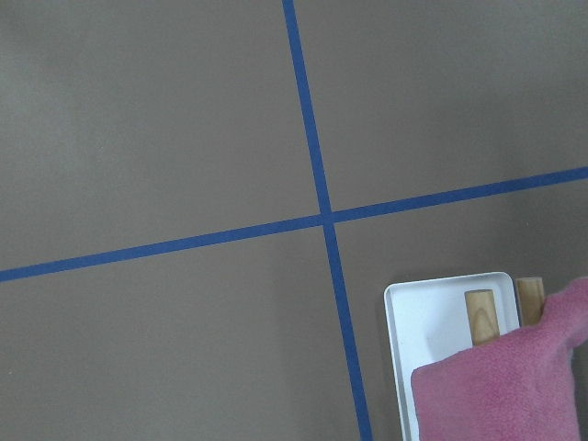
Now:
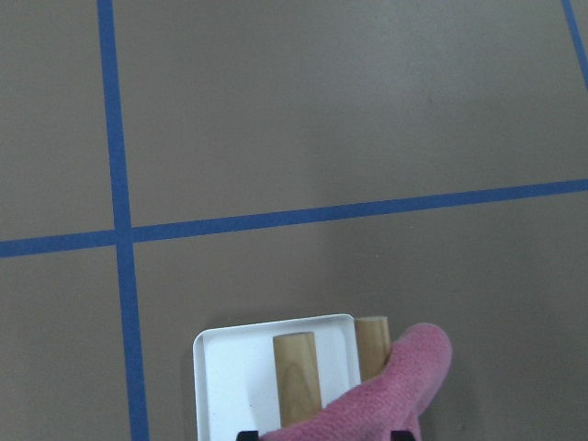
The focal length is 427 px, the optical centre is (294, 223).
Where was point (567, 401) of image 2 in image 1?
out of view
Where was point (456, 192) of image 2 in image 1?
out of view
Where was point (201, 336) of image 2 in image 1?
[389, 289]
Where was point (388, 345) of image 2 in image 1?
[543, 297]
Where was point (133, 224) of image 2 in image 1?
[333, 209]
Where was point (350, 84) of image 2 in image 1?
[498, 76]
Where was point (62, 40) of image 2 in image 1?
[270, 77]
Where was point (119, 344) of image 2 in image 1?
[332, 294]
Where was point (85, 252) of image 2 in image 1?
[303, 231]
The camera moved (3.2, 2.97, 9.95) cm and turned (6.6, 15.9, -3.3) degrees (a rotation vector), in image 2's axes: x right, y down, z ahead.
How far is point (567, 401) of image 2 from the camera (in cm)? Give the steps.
In image 1: out of view, so can't triangulate
Depth ~ 31.5 cm
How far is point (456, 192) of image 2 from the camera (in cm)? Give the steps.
In image 1: out of view, so can't triangulate
Depth ~ 33.0 cm
